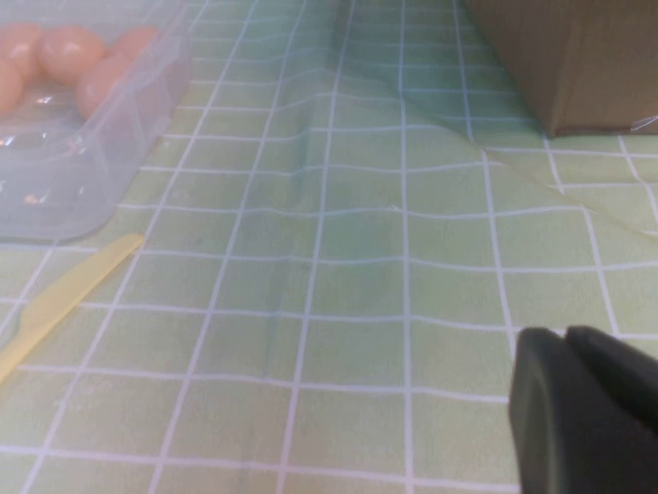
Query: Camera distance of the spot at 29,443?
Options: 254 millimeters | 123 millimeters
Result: 254 millimeters
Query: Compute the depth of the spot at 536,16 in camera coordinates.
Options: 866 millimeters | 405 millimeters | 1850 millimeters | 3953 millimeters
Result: 405 millimeters
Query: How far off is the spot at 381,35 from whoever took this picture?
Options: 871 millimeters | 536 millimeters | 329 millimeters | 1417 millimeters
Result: 536 millimeters
